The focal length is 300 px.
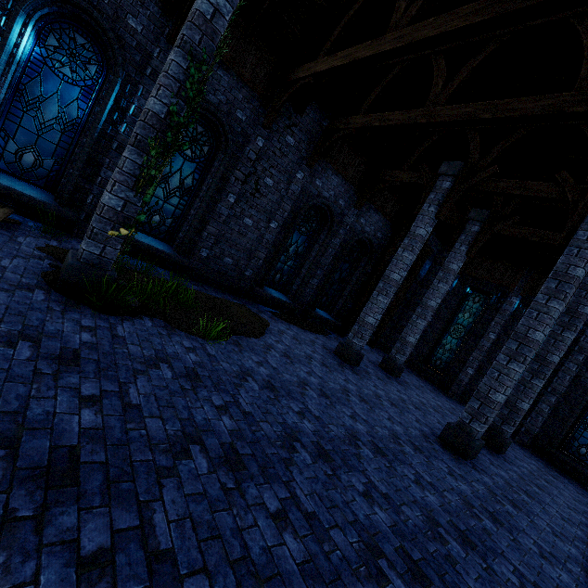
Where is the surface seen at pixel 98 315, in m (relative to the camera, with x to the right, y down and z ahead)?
(-2.95, 0.33, 4.48)

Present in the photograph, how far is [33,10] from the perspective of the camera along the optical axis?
5.89 meters

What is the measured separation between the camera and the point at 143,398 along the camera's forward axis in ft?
10.8

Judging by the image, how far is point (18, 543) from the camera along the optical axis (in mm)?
1664

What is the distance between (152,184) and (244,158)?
4.88 meters

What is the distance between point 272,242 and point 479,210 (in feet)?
26.2

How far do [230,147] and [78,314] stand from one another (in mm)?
6475

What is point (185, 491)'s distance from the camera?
8.16 ft

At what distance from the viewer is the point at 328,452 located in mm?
4192

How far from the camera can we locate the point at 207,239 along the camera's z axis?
31.2 feet

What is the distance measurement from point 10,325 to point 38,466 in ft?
6.59

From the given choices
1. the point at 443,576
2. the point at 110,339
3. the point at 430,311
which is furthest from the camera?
the point at 430,311

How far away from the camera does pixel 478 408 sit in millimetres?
6980

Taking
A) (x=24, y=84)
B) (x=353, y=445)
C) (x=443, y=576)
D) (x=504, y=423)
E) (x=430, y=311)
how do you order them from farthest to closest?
(x=430, y=311), (x=504, y=423), (x=24, y=84), (x=353, y=445), (x=443, y=576)

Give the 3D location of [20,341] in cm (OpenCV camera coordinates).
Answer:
(-289, 50, 314)

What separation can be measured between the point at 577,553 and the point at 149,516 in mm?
7425

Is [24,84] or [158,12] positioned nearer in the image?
[24,84]

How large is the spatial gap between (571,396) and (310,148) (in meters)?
13.9

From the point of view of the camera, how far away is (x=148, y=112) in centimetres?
447

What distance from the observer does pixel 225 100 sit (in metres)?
8.36

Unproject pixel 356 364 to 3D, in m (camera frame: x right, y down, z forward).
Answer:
(2.12, 2.37, 10.06)

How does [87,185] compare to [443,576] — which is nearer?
[443,576]

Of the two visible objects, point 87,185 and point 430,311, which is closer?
point 87,185
